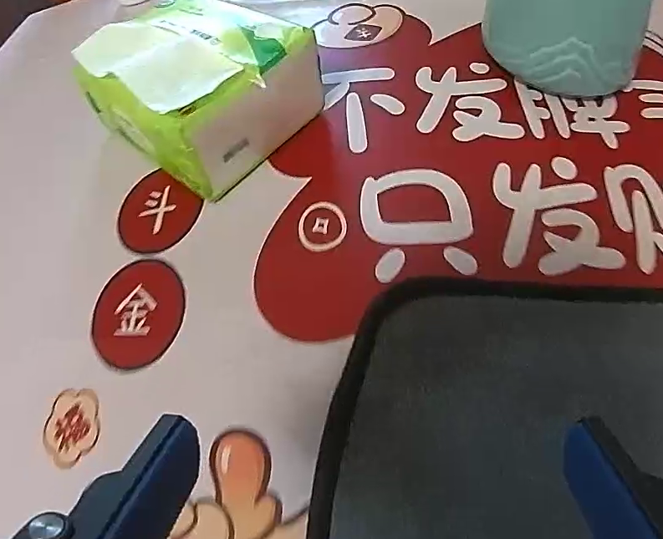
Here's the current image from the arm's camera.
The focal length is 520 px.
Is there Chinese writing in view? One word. Yes
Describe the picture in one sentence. An open gripper is over a dark mat on a pale tablecloth printed with red shapes and Chinese characters, with a green tissue pack and a mint-green container at the back.
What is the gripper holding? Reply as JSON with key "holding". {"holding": null}
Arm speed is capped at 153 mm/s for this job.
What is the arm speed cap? 153 mm/s
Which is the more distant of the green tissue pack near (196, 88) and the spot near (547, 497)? Probably the green tissue pack.
